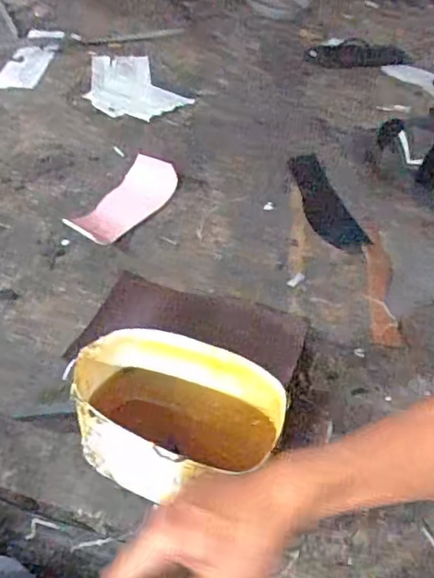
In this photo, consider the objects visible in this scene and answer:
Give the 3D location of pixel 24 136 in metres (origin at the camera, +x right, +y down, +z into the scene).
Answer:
(-0.345, -0.275, 1.025)

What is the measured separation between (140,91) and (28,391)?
70.0 centimetres

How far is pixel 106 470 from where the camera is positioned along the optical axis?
0.57m

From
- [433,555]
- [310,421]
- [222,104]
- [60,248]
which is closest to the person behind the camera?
[433,555]

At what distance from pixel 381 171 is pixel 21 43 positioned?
0.84 m

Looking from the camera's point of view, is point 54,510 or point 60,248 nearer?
point 54,510

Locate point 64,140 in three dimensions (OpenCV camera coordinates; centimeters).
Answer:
(-27.2, -26.7, 101.7)

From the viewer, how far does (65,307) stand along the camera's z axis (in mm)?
757

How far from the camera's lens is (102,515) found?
571mm

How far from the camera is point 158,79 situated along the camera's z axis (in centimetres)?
116.9

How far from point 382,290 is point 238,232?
23.5 cm

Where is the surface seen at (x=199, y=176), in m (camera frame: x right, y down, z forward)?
(-0.029, -0.195, 0.975)

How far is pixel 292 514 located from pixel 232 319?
39.4cm

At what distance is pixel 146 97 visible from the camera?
44.32 inches

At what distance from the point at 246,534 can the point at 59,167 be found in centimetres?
76.4

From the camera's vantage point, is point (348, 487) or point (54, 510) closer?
point (348, 487)

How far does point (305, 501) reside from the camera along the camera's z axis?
371 mm

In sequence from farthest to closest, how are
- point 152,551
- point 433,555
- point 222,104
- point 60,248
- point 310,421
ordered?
point 222,104
point 60,248
point 310,421
point 433,555
point 152,551

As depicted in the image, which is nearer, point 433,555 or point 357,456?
point 357,456

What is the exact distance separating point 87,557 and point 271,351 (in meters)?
0.31

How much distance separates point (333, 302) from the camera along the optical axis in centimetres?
78.6

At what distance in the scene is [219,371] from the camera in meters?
0.58

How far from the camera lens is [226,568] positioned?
0.36 m
